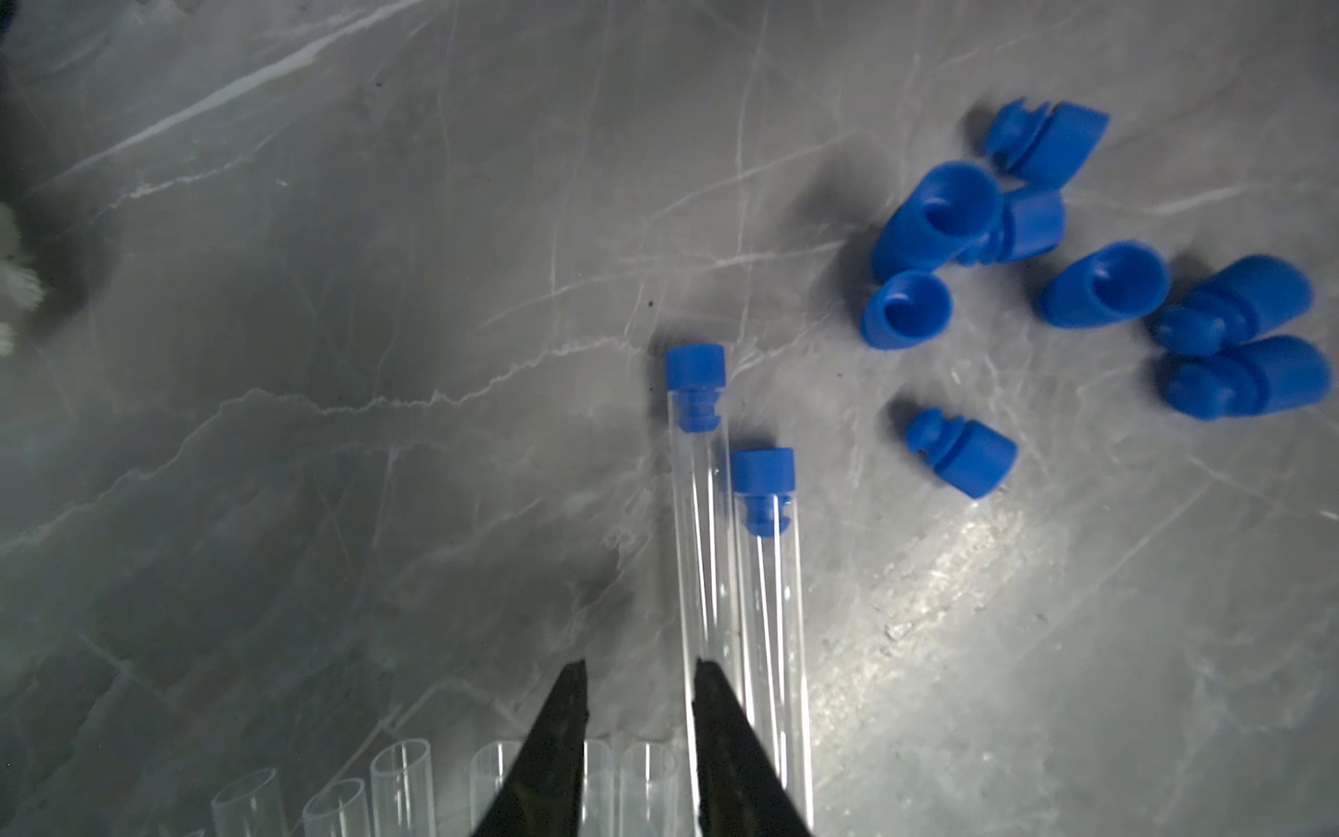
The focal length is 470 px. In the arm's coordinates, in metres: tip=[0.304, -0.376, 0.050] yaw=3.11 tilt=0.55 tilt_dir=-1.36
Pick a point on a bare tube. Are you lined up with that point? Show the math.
Bare tube: at (337, 809)
Spot straight below the gripper: (672, 623)
Offset right in the image ≈ -0.102 m
Offset up in the image ≈ -0.057 m
Image right, in the arm's axes = (cos(yaw), sin(yaw)) = (cos(3.11), sin(3.11)) = (-1.000, 0.032)
Image up, in the arm's axes = (-sin(yaw), cos(yaw)) = (-0.032, -1.000)
Move = offset right × image right + offset up × image up = -0.102 × (-1.000, 0.032) + (-0.057) × (-0.032, -1.000) = (0.104, 0.054) m
Goal = tip + move = (0.304, -0.376) + (0.104, 0.054) = (0.408, -0.322) m
Length of the move = √(0.104² + 0.054²) = 0.117 m
Lined up (within 0.02 m)? 0.117 ≥ 0.02, so no
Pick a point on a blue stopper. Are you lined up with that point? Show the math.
Blue stopper: at (969, 455)
Spot straight below the gripper: (672, 623)
Offset right in the image ≈ 0.070 m
Offset up in the image ≈ 0.043 m
Image right, in the arm's axes = (cos(yaw), sin(yaw)) = (cos(3.11), sin(3.11)) = (-1.000, 0.032)
Image up, in the arm's axes = (-sin(yaw), cos(yaw)) = (-0.032, -1.000)
Move = offset right × image right + offset up × image up = 0.070 × (-1.000, 0.032) + 0.043 × (-0.032, -1.000) = (-0.071, -0.041) m
Goal = tip + move = (0.304, -0.376) + (-0.071, -0.041) = (0.233, -0.417) m
Length of the move = √((-0.071)² + (-0.041)²) = 0.082 m
Lined up (within 0.02 m)? 0.082 ≥ 0.02, so no
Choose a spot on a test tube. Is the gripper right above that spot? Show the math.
Test tube: at (760, 469)
Spot straight below the gripper: (672, 623)
Offset right in the image ≈ 0.023 m
Offset up in the image ≈ 0.040 m
Image right, in the arm's axes = (cos(yaw), sin(yaw)) = (cos(3.11), sin(3.11)) = (-1.000, 0.032)
Image up, in the arm's axes = (-sin(yaw), cos(yaw)) = (-0.032, -1.000)
Move = offset right × image right + offset up × image up = 0.023 × (-1.000, 0.032) + 0.040 × (-0.032, -1.000) = (-0.024, -0.039) m
Goal = tip + move = (0.304, -0.376) + (-0.024, -0.039) = (0.280, -0.415) m
Length of the move = √((-0.024)² + (-0.039)²) = 0.046 m
Lined up (within 0.02 m)? 0.046 ≥ 0.02, so no
